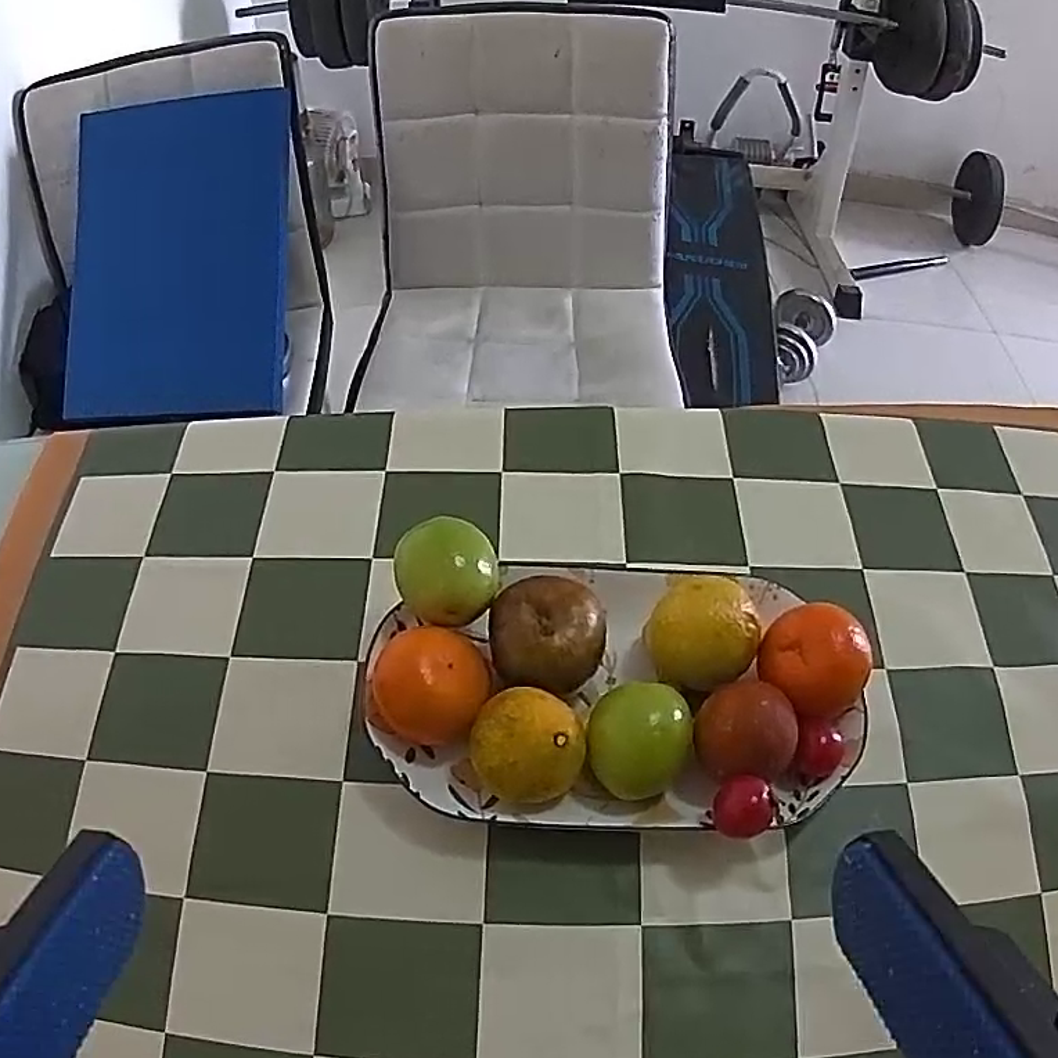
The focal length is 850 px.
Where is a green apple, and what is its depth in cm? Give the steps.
Pixel: (445, 568)
Edges: (447, 515), (447, 626)
Span in pixels = 626 − 515 = 111 px
True span ≈ 6.0 cm
Depth = focal length × true span / span in pixels = 850 × 6.0 / 111 = 45.9 cm
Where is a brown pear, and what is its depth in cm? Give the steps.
Pixel: (549, 632)
Edges: (489, 634), (607, 634)
Span in pixels = 607 − 489 = 118 px
True span ≈ 6.1 cm
Depth = focal length × true span / span in pixels = 850 × 6.1 / 118 = 43.9 cm
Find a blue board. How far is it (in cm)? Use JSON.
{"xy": [179, 258], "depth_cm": 97.0}
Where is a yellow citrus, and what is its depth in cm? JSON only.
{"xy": [701, 632], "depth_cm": 43.0}
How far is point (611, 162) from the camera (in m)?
1.04
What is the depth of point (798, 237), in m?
2.05
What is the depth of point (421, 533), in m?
0.46
